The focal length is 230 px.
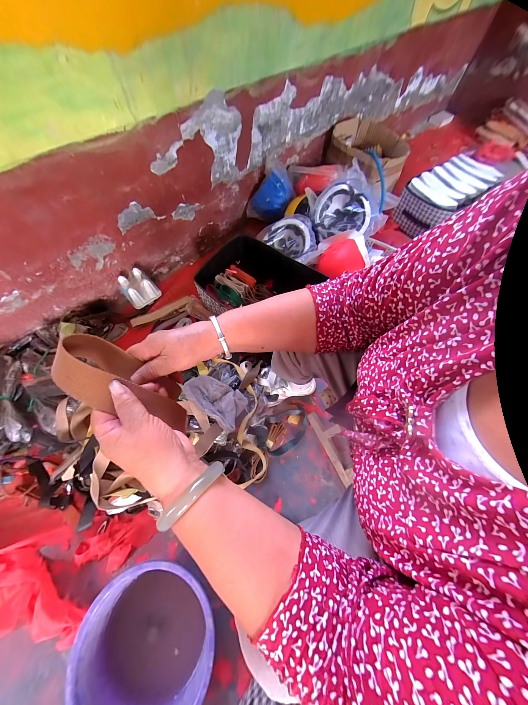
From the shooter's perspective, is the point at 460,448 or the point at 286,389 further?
the point at 286,389

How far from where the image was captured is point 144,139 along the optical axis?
26.85 inches

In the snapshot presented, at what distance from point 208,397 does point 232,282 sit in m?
0.518

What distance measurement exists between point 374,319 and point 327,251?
29.41 inches

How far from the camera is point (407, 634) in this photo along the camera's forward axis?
0.154 meters

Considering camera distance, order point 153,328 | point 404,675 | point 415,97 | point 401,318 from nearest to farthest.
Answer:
point 404,675 < point 401,318 < point 153,328 < point 415,97

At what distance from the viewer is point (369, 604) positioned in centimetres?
18.2

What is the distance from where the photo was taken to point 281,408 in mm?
782

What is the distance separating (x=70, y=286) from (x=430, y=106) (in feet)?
8.602

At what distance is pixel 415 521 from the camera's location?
199 mm

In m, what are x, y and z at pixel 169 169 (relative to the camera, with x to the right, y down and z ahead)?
(-0.327, -0.634, 0.785)

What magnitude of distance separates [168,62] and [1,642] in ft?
5.104

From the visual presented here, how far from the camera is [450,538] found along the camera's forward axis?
0.174 metres

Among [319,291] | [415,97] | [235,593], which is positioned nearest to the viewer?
[235,593]

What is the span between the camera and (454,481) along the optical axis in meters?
0.180

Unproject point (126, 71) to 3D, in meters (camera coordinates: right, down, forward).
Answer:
(-0.353, -0.721, 0.582)

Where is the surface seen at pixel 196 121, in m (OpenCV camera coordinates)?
(-0.223, -0.764, 0.752)

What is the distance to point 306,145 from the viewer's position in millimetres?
1128

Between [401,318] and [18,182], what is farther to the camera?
[18,182]

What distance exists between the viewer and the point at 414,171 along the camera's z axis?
63.06 inches

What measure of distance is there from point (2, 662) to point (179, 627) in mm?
421

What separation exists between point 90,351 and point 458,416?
38.3 cm
